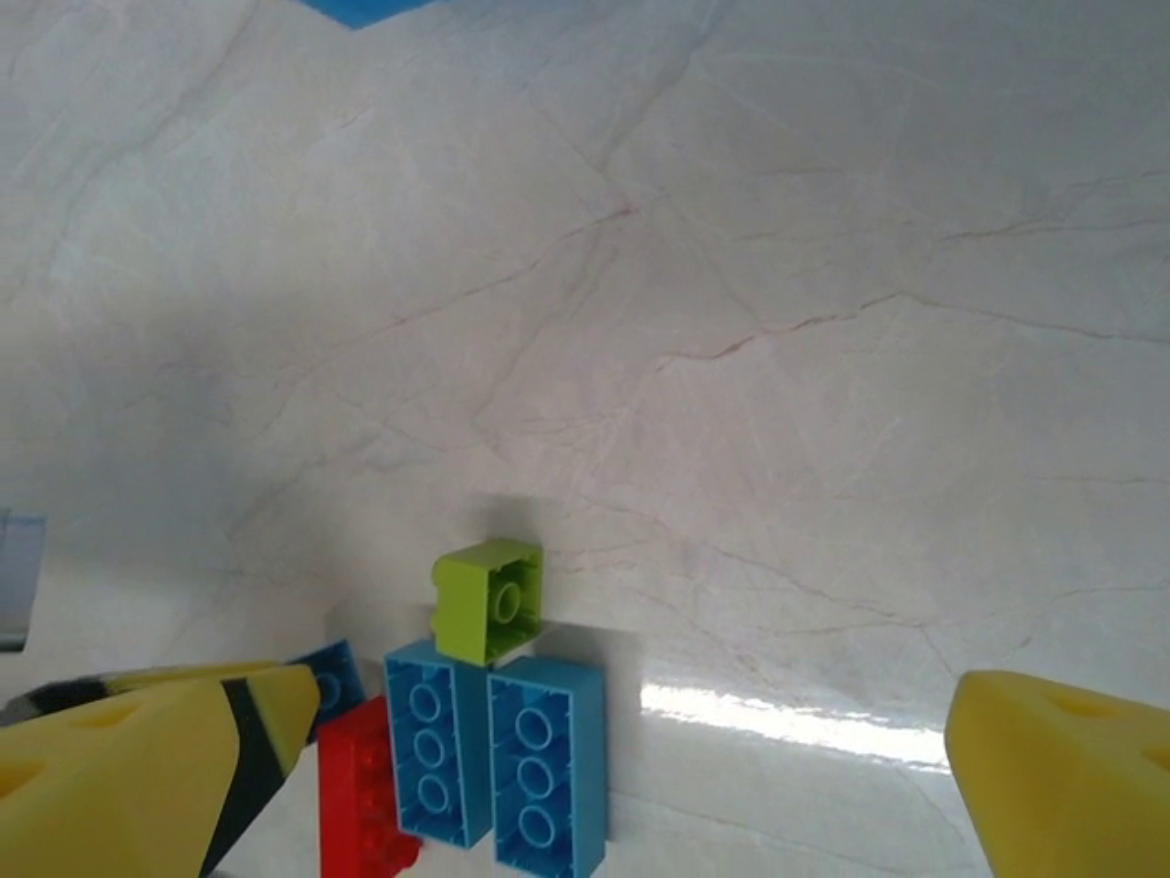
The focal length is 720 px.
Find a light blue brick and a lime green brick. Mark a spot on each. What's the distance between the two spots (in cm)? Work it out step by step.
Light blue brick: pixel (545, 703), depth ≈ 22.4 cm
Lime green brick: pixel (489, 580), depth ≈ 22.3 cm
Offset in the image plane ≈ 4.2 cm
Depth offset = 22.4 − 22.3 = 0.1 cm
Distance = √(offset in the image plane² + depth offset²) = √(4.2² + 0.1²) = 4.2 cm
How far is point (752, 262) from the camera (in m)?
0.201
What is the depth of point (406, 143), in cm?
25.9
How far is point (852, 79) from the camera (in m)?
0.184
